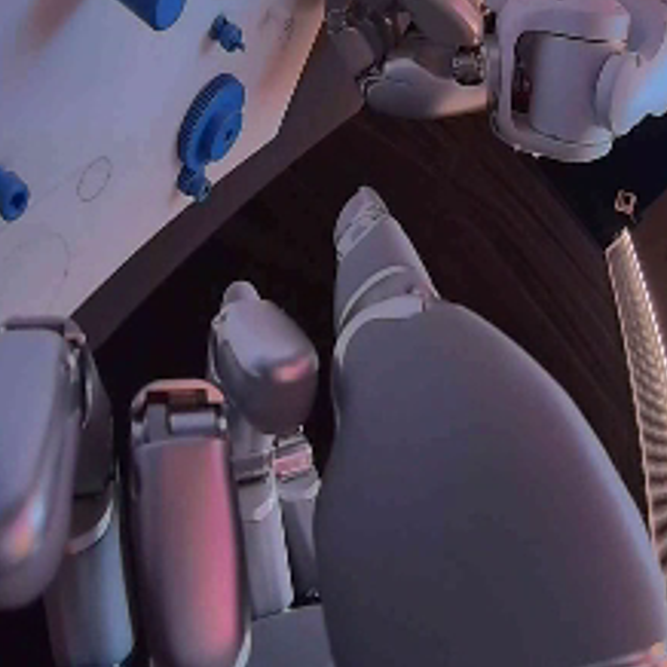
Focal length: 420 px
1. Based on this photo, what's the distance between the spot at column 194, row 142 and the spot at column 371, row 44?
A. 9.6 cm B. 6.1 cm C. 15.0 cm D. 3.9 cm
C. 15.0 cm
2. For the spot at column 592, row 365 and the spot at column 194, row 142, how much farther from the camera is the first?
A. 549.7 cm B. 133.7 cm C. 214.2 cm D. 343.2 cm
B. 133.7 cm
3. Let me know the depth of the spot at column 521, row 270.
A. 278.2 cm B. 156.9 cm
B. 156.9 cm
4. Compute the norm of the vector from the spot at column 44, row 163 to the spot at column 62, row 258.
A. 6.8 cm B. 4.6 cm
A. 6.8 cm
